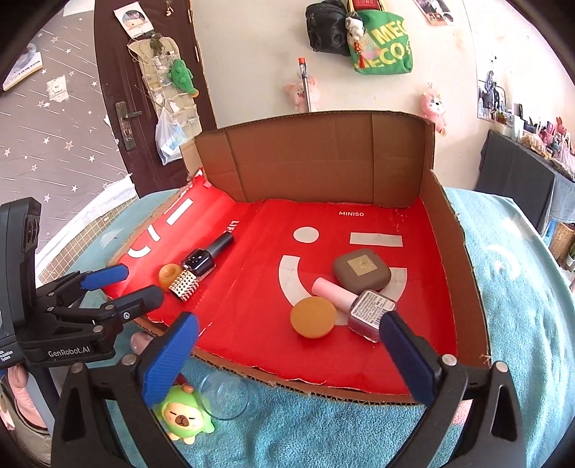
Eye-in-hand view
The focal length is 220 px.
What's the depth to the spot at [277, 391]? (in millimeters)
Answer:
146
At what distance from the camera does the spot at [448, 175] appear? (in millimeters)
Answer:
1085
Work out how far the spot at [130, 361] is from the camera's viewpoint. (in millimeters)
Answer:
61
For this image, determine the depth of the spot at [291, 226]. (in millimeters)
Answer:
296
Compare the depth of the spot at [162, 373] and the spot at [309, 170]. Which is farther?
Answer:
spot at [309, 170]
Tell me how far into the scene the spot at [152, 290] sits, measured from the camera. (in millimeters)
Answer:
141
